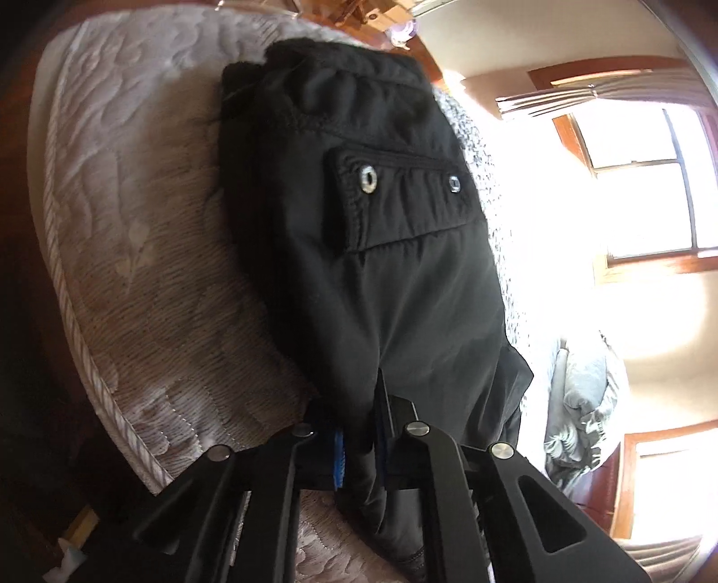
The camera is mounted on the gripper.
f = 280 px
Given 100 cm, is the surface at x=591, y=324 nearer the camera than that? no
